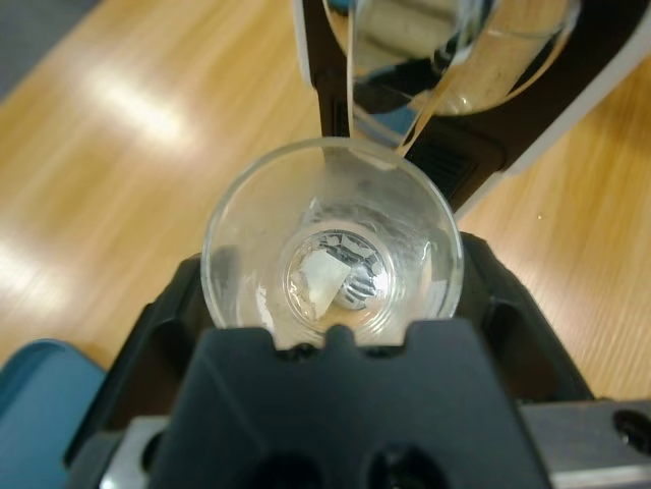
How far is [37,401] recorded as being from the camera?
203mm

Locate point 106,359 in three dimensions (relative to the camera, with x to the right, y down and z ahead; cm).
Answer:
(-16.0, 6.7, 21.3)

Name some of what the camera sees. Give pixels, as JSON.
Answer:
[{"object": "clear glass cup", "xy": [332, 260]}]

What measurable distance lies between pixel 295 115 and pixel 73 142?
7.62 inches

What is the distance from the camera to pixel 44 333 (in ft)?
0.712

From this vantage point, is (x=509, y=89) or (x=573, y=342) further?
(x=573, y=342)

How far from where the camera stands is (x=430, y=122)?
0.388 ft

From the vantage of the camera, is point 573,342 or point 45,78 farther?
point 45,78

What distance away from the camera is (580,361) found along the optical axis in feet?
0.687

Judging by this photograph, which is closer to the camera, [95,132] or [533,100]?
[533,100]

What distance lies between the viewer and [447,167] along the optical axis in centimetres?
13.8

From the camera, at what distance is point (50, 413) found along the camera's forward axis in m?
0.202

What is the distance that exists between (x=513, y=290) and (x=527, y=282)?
17.0 centimetres

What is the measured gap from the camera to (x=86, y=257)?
0.232 m

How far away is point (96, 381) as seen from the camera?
0.679 feet

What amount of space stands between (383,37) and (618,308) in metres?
0.261

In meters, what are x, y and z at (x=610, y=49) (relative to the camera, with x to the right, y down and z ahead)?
(0.068, -0.052, 0.070)
